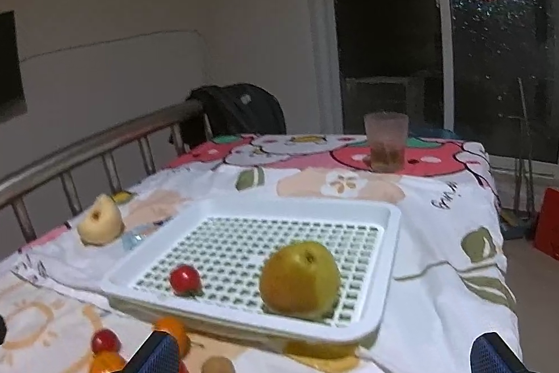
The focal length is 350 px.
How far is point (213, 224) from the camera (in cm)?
51.4
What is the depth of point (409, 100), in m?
2.075
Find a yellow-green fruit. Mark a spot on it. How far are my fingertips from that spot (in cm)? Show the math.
Where the fingertips would meet: at (324, 329), depth ≈ 12.9 cm
Yellow-green fruit: at (300, 278), depth ≈ 27.7 cm
Ahead = object depth − fingertip depth = 27.7 − 12.9 = 14.8 cm
Right of the fingertips ≈ -1.7 cm
Down from the fingertips ≈ 0.0 cm
Straight-line distance = √(ahead² + right² + down²) = √(14.8² + (-1.7)² + 0.0²) = 14.9 cm
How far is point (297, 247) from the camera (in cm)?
28.8
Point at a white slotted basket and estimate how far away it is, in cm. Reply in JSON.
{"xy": [228, 235], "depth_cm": 47.5}
